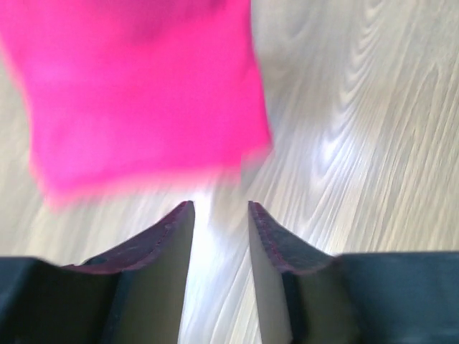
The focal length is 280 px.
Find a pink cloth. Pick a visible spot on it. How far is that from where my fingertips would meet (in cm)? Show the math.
Where the fingertips would meet: at (220, 206), depth ≈ 14.9 cm
Pink cloth: at (144, 94), depth ≈ 27.1 cm
Forward = object depth − fingertip depth = 27.1 − 14.9 = 12.2 cm
Right of the fingertips ≈ -7.8 cm
Down from the fingertips ≈ -9.5 cm
Total distance = √(forward² + right² + down²) = √(12.2² + (-7.8)² + (-9.5)²) = 17.3 cm
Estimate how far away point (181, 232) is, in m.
0.116
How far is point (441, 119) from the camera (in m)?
0.270
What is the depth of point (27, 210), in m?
0.275
